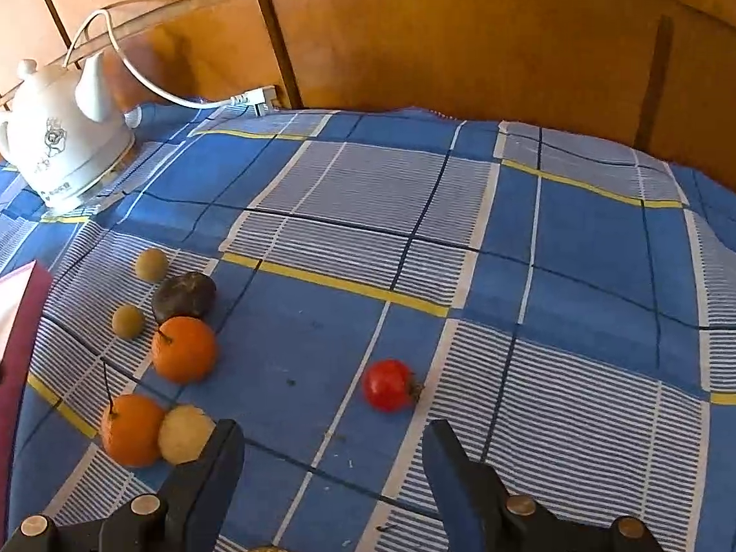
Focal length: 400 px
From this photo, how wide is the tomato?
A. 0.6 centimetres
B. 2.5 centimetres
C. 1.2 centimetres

B

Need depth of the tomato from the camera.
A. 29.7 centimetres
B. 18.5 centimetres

B

